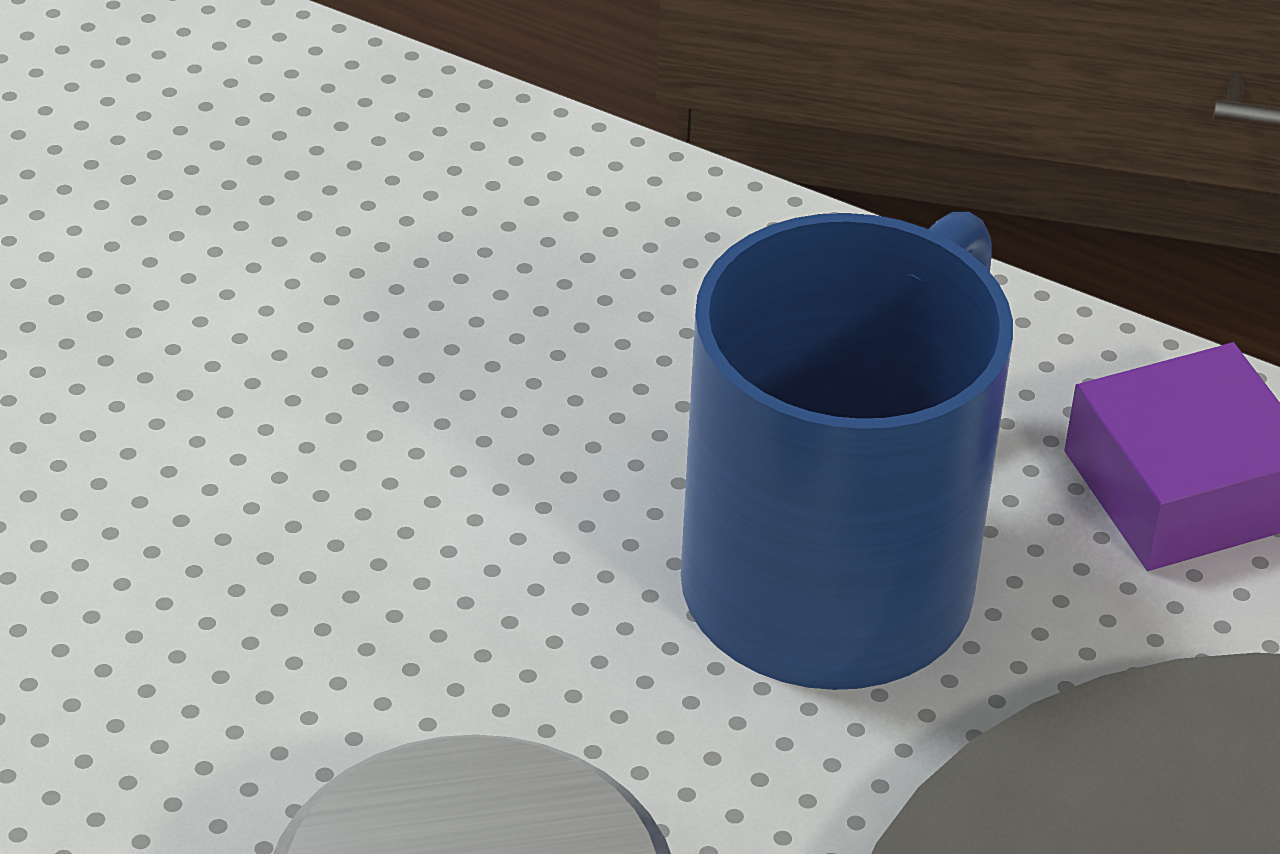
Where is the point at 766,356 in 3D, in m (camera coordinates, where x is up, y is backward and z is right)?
(0.016, -0.764, 0.029)

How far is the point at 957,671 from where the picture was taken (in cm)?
75.7

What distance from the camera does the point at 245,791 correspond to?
72.6 centimetres

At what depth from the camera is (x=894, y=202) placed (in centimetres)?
208.2

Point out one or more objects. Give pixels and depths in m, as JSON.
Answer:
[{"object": "block", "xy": [1181, 454], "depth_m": 0.777}]

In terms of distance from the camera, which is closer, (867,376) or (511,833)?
(511,833)

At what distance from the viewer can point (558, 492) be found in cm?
79.5

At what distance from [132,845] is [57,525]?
100 mm

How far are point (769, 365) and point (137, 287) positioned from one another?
0.178m

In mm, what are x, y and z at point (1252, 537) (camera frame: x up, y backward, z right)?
(-27, -788, 147)

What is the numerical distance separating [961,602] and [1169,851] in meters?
0.078

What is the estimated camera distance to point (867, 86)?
183.8cm

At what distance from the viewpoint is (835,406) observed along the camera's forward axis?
782mm

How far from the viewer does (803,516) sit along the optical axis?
2.344 ft

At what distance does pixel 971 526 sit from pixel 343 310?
0.189 m

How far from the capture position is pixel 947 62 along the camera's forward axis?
181.6 cm

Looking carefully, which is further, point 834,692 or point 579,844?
point 834,692

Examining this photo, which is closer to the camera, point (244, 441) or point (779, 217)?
point (244, 441)
